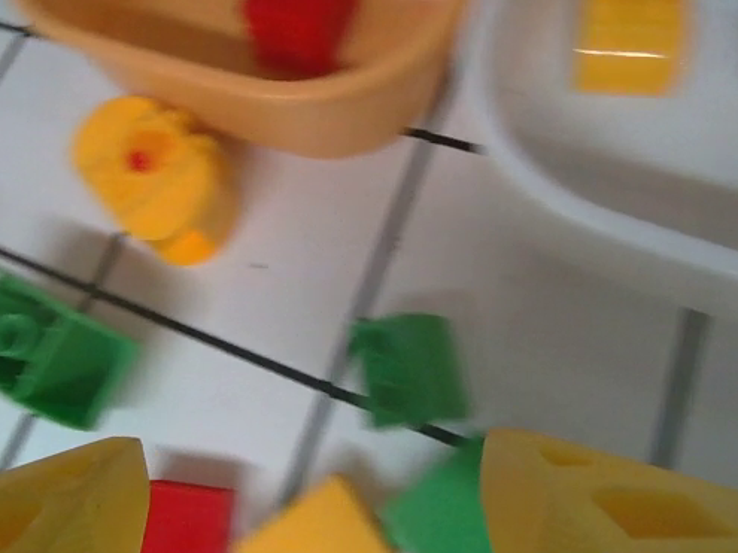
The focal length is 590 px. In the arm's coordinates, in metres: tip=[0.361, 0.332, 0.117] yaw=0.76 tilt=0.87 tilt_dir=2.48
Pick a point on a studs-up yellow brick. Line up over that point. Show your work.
Studs-up yellow brick: at (631, 48)
Going straight down, the gripper lands at: (370, 477)
Gap right in the picture ≈ 0.098 m
Gap up in the picture ≈ 0.131 m
Picture right, in the arm's axes = (cos(yaw), sin(yaw)) = (cos(0.76), sin(0.76)) = (0.725, 0.689)
Picture up, in the arm's axes = (-sin(yaw), cos(yaw)) = (-0.689, 0.725)
Move = gap right · picture right + gap up · picture up = 0.098 · (0.725, 0.689) + 0.131 · (-0.689, 0.725) = (-0.019, 0.162) m
Target = tip + move = (0.361, 0.332) + (-0.019, 0.162) = (0.342, 0.494) m
Distance to move = √((-0.019)² + 0.162²) = 0.163 m
Already lined up (within 0.02 m)? 0.163 ≥ 0.02, so no
